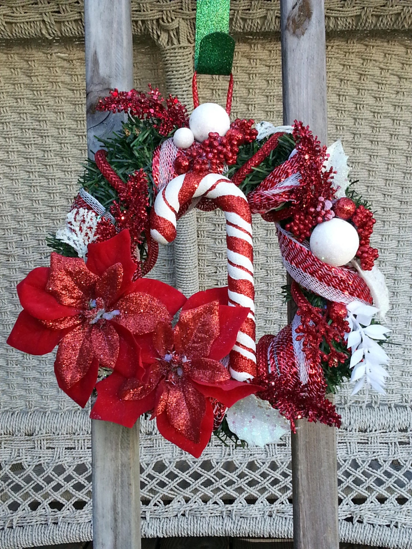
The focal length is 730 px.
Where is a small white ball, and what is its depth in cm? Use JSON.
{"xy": [334, 242], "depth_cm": 61.0}
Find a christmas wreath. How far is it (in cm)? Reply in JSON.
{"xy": [211, 321], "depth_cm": 61.0}
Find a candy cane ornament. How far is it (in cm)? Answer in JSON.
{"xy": [234, 250], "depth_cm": 64.1}
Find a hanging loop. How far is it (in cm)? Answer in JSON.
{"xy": [228, 96], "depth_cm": 66.5}
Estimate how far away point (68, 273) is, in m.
0.604
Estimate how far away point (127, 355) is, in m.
0.605
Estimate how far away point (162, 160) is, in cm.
63.6
